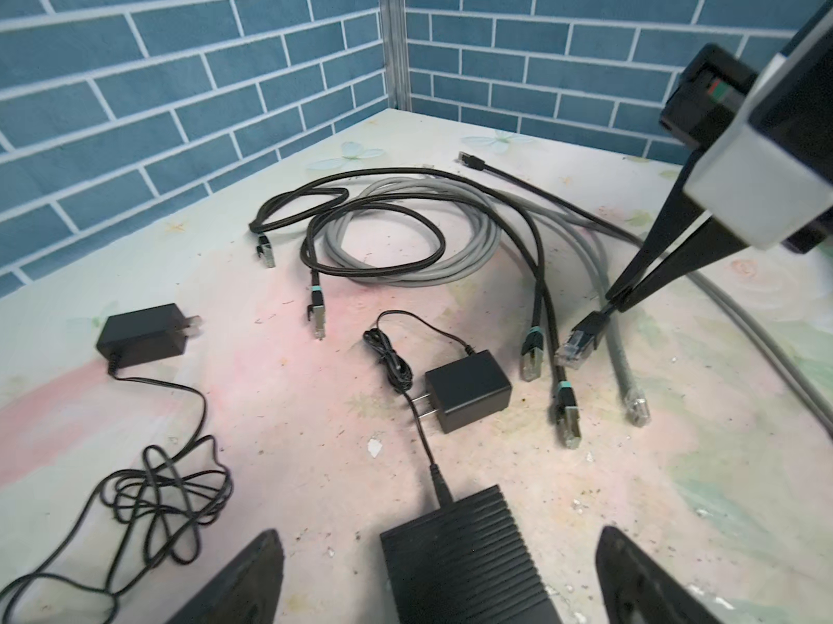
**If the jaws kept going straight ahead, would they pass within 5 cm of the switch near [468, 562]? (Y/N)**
N

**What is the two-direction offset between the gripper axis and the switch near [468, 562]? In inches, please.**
right: 0.7 in and down: 2.9 in

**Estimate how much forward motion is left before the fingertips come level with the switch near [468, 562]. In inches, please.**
approximately 1.6 in

